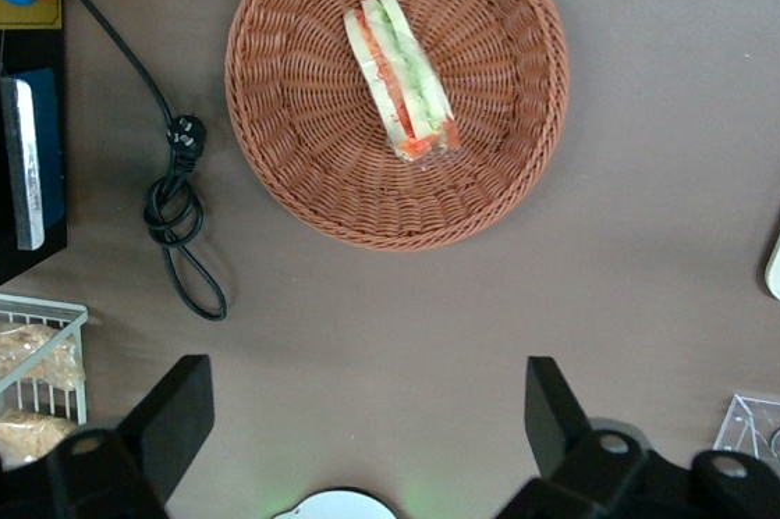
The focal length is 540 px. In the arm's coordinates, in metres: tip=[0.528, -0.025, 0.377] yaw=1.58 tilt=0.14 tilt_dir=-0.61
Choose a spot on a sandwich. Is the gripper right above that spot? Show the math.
Sandwich: pixel (403, 81)
Where the gripper would land: (428, 139)
Offset right in the picture ~ -0.014 m
Offset up in the picture ~ 0.064 m
Picture right, in the arm's axes = (cos(yaw), sin(yaw)) = (cos(1.58), sin(1.58)) = (-0.009, 1.000)
Picture up, in the arm's axes = (-sin(yaw), cos(yaw)) = (-1.000, -0.009)
Move = offset right * picture right + offset up * picture up = -0.014 * (-0.009, 1.000) + 0.064 * (-1.000, -0.009) = (-0.064, -0.015) m
Target = tip + move = (0.528, -0.025) + (-0.064, -0.015) = (0.464, -0.040) m
Distance to move = sqrt((-0.064)**2 + (-0.015)**2) = 0.066 m
Lined up (within 0.02 m)? 0.066 >= 0.02, so no
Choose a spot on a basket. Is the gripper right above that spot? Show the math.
Basket: pixel (282, 171)
Where the gripper would land: (428, 139)
Offset right in the picture ~ -0.134 m
Offset up in the picture ~ -0.022 m
Picture right, in the arm's axes = (cos(yaw), sin(yaw)) = (cos(1.58), sin(1.58)) = (-0.009, 1.000)
Picture up, in the arm's axes = (-sin(yaw), cos(yaw)) = (-1.000, -0.009)
Move = offset right * picture right + offset up * picture up = -0.134 * (-0.009, 1.000) + (-0.022) * (-1.000, -0.009) = (0.023, -0.134) m
Target = tip + move = (0.528, -0.025) + (0.023, -0.134) = (0.551, -0.159) m
Distance to move = sqrt(0.023**2 + (-0.134)**2) = 0.136 m
Lined up (within 0.02 m)? 0.136 >= 0.02, so no
